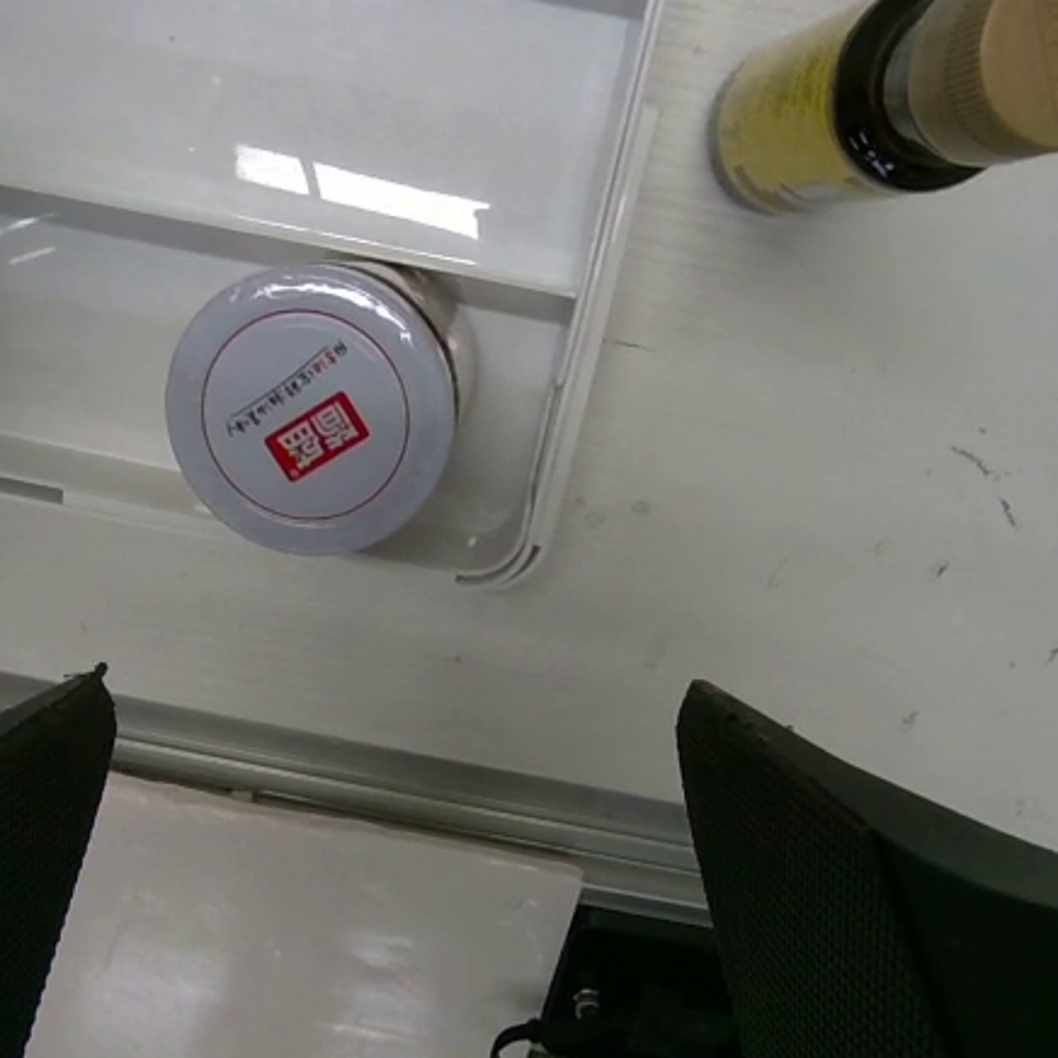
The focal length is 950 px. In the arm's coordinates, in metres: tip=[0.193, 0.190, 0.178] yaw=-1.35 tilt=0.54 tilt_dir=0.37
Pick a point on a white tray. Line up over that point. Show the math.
White tray: pixel (52, 171)
Where the gripper would land: (460, 472)
Gap right in the picture ≈ -0.122 m
Gap up in the picture ≈ 0.087 m
Picture right, in the arm's axes = (cos(yaw), sin(yaw)) = (cos(-1.35), sin(-1.35)) = (0.219, -0.976)
Picture up, in the arm's axes = (-sin(yaw), cos(yaw)) = (0.976, 0.219)
Move = gap right × picture right + gap up × picture up = -0.122 × (0.219, -0.976) + 0.087 × (0.976, 0.219) = (0.058, 0.138) m
Target = tip + move = (0.193, 0.190) + (0.058, 0.138) = (0.251, 0.328) m
Length of the move = √(0.058² + 0.138²) = 0.150 m
Lined up to begin with (within 0.02 m)? 0.150 ≥ 0.02, so no
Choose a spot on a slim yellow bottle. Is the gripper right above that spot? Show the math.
Slim yellow bottle: pixel (903, 95)
Where the gripper would land: (460, 472)
Gap right in the picture ≈ 0.077 m
Gap up in the picture ≈ 0.090 m
Picture right, in the arm's axes = (cos(yaw), sin(yaw)) = (cos(-1.35), sin(-1.35)) = (0.219, -0.976)
Picture up, in the arm's axes = (-sin(yaw), cos(yaw)) = (0.976, 0.219)
Move = gap right × picture right + gap up × picture up = 0.077 × (0.219, -0.976) + 0.090 × (0.976, 0.219) = (0.105, -0.055) m
Target = tip + move = (0.193, 0.190) + (0.105, -0.055) = (0.298, 0.135) m
Length of the move = √(0.105² + (-0.055)²) = 0.119 m
Lined up (within 0.02 m)? 0.119 ≥ 0.02, so no
